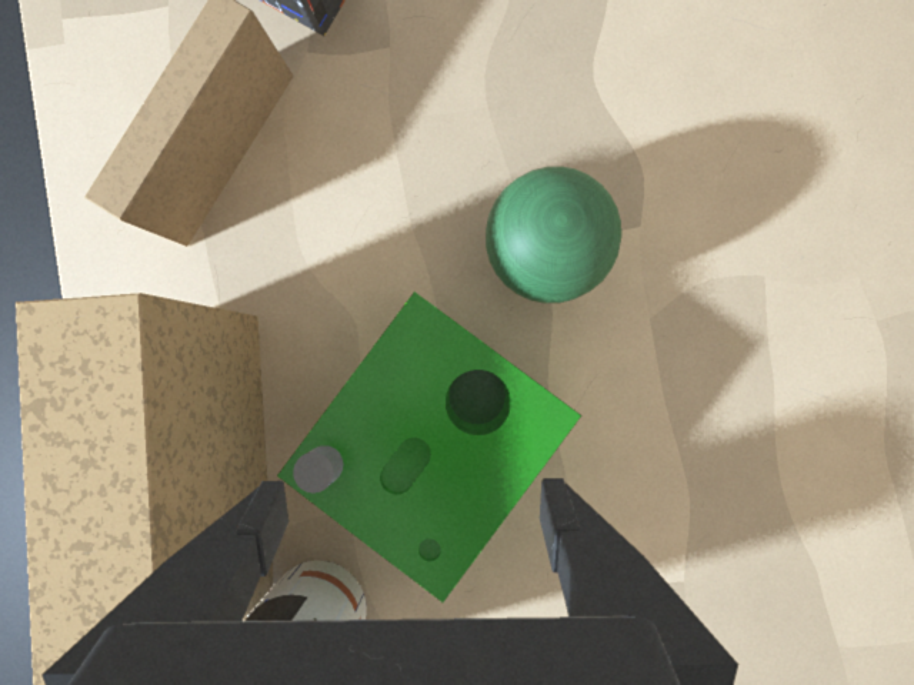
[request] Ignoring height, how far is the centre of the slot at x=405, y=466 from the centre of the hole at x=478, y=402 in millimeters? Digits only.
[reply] 45
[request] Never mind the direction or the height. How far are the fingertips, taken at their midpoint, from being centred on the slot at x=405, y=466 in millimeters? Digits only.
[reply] 18
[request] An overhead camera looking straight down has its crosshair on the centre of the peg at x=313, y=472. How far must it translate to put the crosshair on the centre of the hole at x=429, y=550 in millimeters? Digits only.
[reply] 63
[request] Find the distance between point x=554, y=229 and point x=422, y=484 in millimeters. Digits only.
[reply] 131
